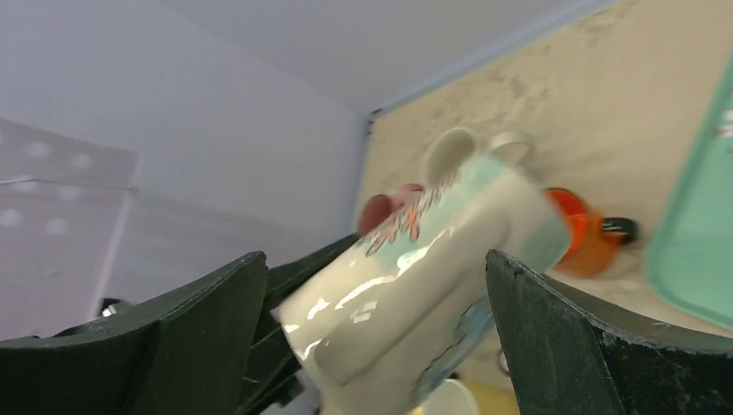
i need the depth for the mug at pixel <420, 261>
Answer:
7.1 inches
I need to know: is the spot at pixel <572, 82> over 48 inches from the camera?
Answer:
No
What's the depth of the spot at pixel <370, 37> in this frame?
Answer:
28.9 inches
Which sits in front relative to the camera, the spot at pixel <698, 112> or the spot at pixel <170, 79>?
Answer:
The spot at pixel <698, 112>
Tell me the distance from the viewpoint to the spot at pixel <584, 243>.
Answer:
14.8 inches
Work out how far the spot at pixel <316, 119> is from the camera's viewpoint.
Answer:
36.0 inches
